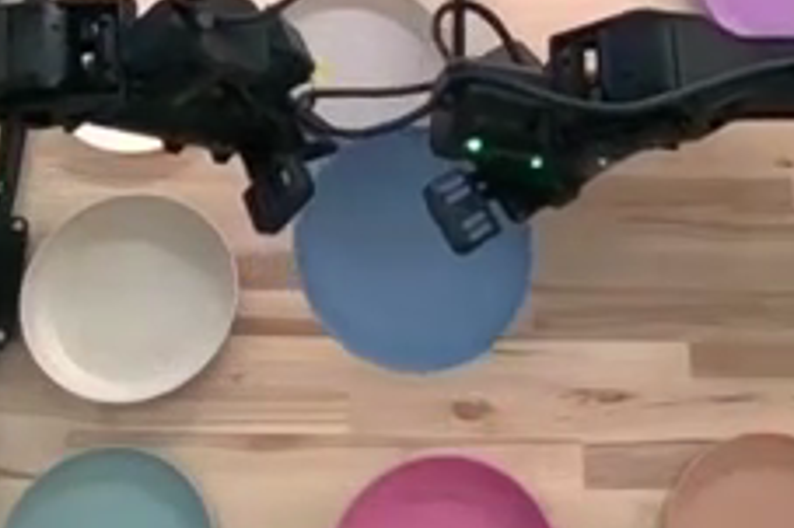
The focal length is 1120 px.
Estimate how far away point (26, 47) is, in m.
0.683
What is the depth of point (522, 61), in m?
0.795
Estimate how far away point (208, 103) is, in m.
0.761
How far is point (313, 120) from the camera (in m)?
0.878
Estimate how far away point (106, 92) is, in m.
0.689
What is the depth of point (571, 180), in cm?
74.9
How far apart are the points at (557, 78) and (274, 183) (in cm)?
21.5
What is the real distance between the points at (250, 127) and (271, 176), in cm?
4.7
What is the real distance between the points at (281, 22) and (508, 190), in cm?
19.9
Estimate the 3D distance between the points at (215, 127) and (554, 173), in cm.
23.7
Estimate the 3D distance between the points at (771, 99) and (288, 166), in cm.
32.3
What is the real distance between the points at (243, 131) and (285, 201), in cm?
6.6
